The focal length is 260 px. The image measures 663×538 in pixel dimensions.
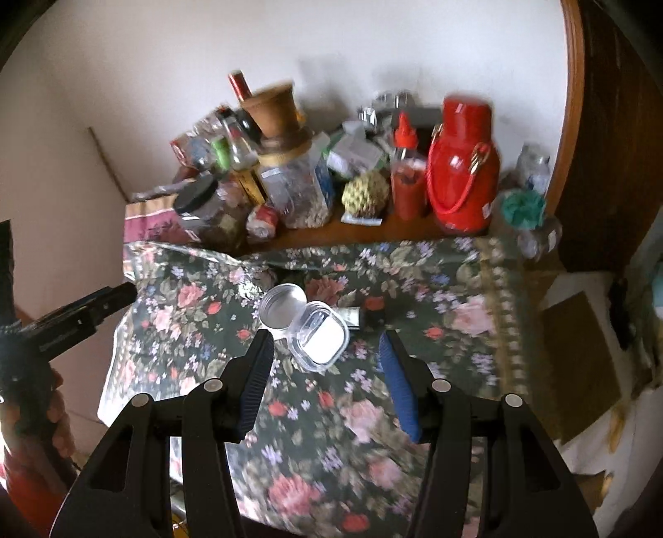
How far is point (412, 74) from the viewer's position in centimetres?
42.0

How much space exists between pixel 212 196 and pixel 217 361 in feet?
0.84

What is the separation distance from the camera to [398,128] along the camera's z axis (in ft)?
0.99

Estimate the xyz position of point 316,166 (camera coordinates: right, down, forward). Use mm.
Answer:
(-12, -167, 371)

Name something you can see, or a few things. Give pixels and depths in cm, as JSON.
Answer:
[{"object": "floral cloth", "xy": [435, 290], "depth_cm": 30.6}]

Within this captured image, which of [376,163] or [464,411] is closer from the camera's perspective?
[464,411]

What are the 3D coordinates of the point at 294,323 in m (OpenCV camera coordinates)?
(-0.038, 0.063, 0.323)

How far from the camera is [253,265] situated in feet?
1.24

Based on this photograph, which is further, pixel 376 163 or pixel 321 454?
pixel 376 163

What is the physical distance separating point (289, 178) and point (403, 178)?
0.17m

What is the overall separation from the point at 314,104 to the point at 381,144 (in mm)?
211

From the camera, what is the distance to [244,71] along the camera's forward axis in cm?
45.3

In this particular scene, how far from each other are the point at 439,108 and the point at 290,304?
15.69 inches

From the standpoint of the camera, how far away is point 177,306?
427 millimetres

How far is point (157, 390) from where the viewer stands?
331 mm

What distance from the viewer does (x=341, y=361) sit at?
289 mm

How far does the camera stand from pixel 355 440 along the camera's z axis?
0.753ft
